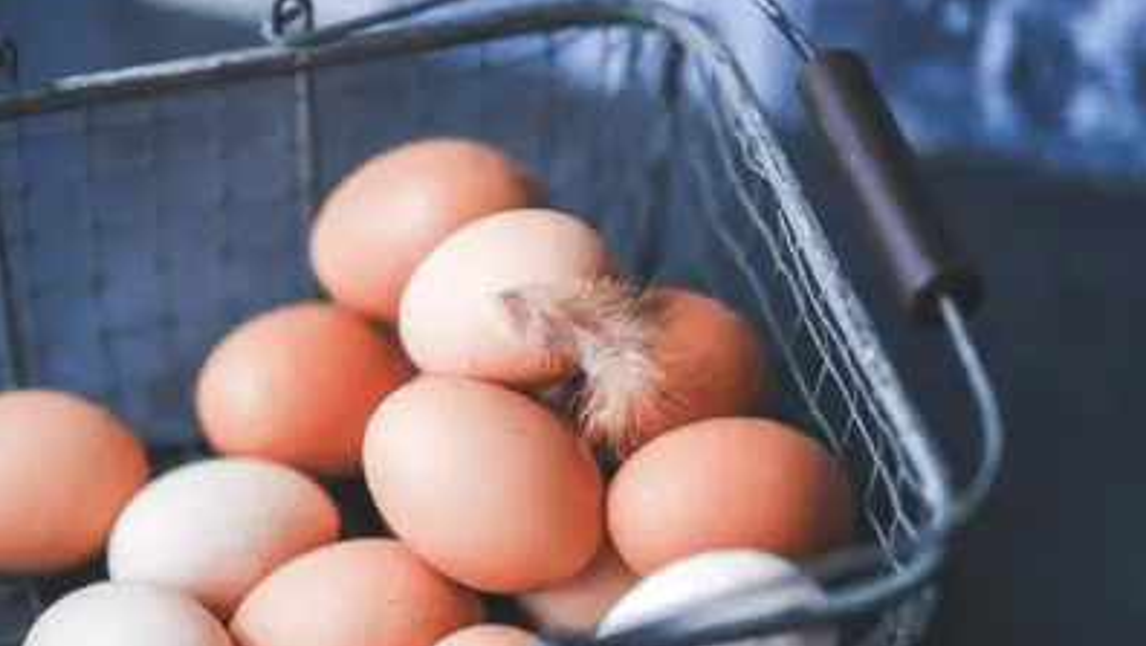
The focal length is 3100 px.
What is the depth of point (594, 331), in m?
0.70
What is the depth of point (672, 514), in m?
0.69
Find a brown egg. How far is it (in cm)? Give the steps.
Position in the image: (348, 618)
Opposite edges: (235, 641), (473, 595)
Span in pixels = sqrt((473 - 235)^2 + (641 - 595)^2) = 242 px
True span ≈ 5.4 cm
Depth = focal length * true span / span in pixels = 3100 * 5.4 / 242 = 69.2 cm
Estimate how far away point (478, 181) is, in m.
0.76
